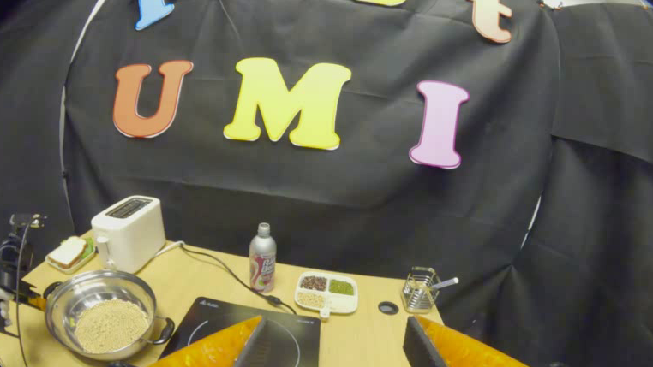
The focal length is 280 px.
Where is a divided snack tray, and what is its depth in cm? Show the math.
Position in the image: (319, 288)
Edge pixels: (296, 287), (358, 297)
Span in pixels = √((358 − 296)² + (297 − 287)²) = 63 px
True span ≈ 16.0 cm
Distance from the camera = focal length × true span ÷ span in pixels = 280 × 16.0 ÷ 63 = 71.1 cm
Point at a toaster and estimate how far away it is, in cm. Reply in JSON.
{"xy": [128, 228], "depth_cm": 55.3}
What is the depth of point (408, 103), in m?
0.75
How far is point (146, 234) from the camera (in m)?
0.64
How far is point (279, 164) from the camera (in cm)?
78.8
